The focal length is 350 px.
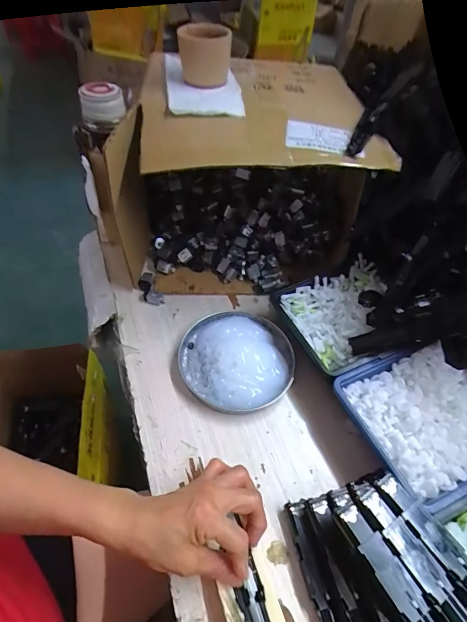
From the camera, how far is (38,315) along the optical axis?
1582 mm

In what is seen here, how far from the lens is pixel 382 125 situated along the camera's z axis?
0.41 meters

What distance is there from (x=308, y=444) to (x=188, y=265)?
1.028 ft

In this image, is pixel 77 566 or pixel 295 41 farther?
pixel 295 41

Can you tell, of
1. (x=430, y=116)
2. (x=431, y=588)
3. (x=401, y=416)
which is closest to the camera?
(x=431, y=588)

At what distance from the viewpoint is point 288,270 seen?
0.56 metres

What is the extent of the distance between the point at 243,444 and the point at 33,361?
0.62 meters

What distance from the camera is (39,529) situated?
0.29 m

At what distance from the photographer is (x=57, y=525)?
28.6cm

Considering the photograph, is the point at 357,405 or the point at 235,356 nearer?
the point at 357,405

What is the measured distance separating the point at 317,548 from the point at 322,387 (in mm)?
163

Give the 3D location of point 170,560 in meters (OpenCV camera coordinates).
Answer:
(-0.048, 0.191, 0.266)

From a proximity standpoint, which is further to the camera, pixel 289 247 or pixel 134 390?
pixel 289 247

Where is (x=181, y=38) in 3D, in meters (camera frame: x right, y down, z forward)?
(-0.058, -0.305, 0.389)

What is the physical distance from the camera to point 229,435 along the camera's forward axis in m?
0.39

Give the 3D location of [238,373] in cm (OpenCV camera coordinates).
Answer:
(0.6, 7.5, 41.6)

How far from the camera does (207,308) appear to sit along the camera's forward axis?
506 mm

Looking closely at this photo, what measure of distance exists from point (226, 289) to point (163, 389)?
0.18 metres

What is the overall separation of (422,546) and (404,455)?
8.0cm

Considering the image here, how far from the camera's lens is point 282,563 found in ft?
1.06

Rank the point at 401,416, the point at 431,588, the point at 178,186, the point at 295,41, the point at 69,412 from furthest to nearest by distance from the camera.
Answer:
the point at 295,41 > the point at 69,412 > the point at 178,186 > the point at 401,416 > the point at 431,588

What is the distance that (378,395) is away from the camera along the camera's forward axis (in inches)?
14.78

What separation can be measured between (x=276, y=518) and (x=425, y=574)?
132 millimetres
